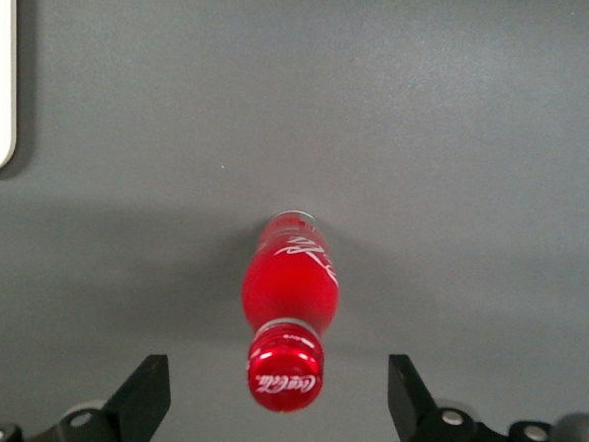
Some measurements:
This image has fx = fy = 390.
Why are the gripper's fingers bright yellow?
They're black, not yellow.
Estimate, in the real 3D scene, the distance from pixel (162, 160) to the coke bottle located at (288, 289).
Approx. 7.0 inches.
In this picture, how far from the camera is the coke bottle located at (288, 289)?
Approx. 6.7 inches.
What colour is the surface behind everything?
The surface is grey.
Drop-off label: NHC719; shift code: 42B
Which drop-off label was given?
The drop-off label is NHC719.
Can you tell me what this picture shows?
A red Coca-Cola bottle stands on a plain grey surface, with two dark gripper fingers at the bottom edge and part of a white object at the upper left.
